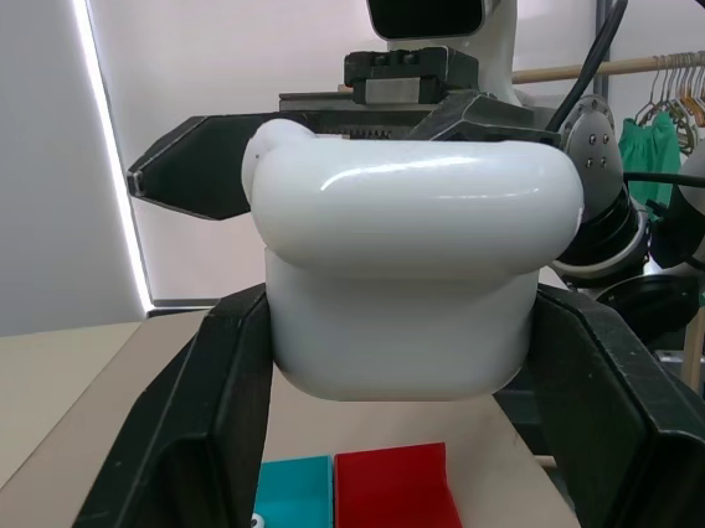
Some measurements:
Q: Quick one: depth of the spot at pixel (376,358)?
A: Roughly 89 mm.
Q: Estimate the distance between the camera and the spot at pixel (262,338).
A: About 88 mm.
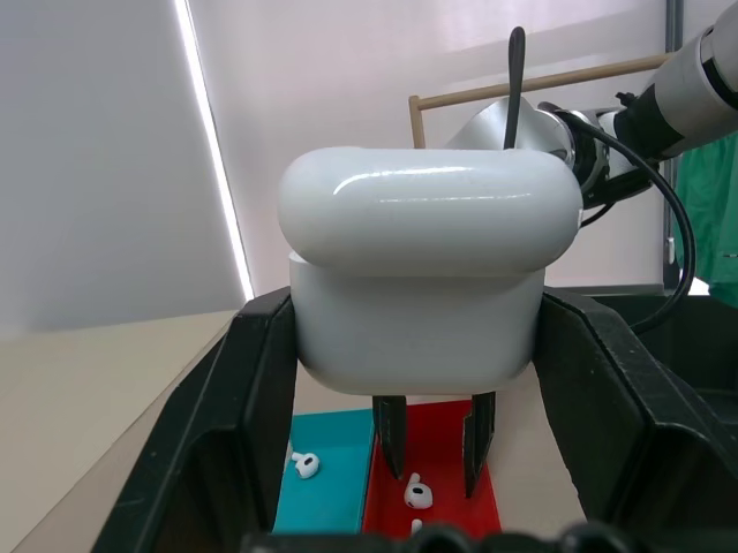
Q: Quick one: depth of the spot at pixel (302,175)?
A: Roughly 75 mm.
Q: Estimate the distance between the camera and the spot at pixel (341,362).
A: About 92 mm.
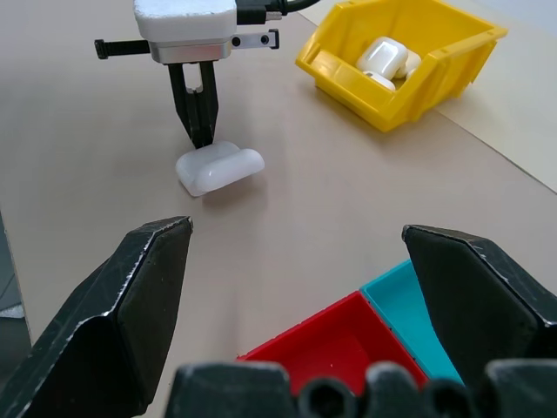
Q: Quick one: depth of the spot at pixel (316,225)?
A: Roughly 245 mm.
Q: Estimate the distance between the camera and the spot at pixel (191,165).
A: About 249 mm.
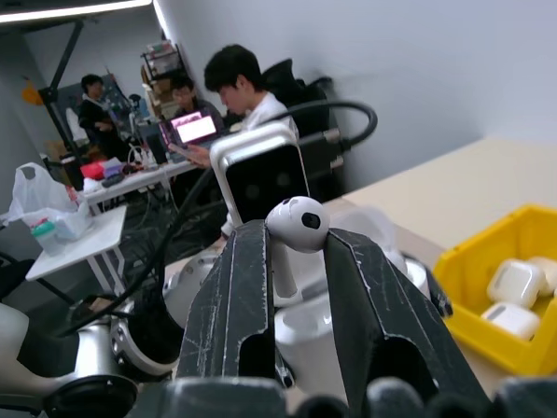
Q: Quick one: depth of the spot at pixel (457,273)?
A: Roughly 382 mm.
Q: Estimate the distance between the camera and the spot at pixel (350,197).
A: About 782 mm.
